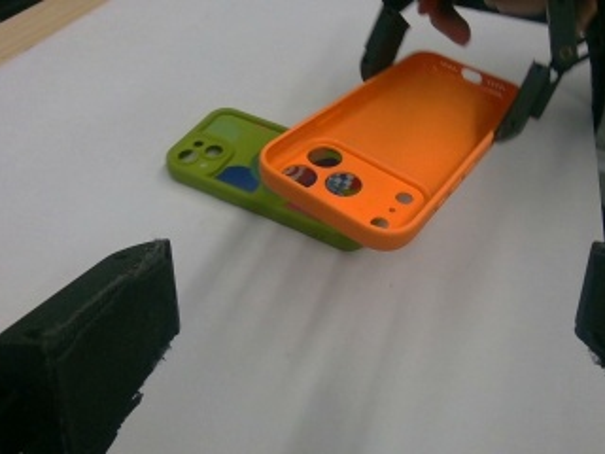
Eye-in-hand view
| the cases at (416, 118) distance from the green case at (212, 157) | 0.140 m. |
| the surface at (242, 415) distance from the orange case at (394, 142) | 0.151 m. |
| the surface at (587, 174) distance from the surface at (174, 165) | 0.308 m. |
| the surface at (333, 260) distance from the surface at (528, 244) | 0.131 m. |
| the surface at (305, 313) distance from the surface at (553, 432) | 0.137 m. |
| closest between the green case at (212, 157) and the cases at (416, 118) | The cases. |
